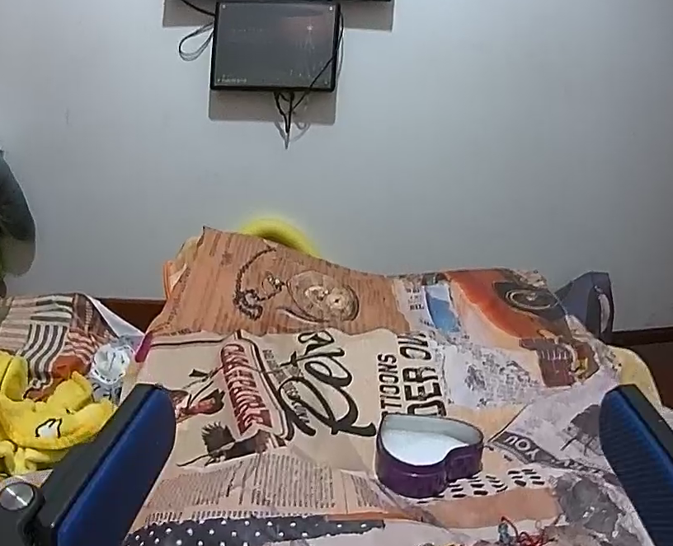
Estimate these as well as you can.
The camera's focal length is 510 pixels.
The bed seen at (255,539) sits 0.31 m from the camera.
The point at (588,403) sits 0.53 m from the camera.
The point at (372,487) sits 0.40 m from the camera.
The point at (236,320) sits 0.80 m from the camera.
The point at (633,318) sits 1.94 m from the camera.
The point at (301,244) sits 1.69 m from the camera.
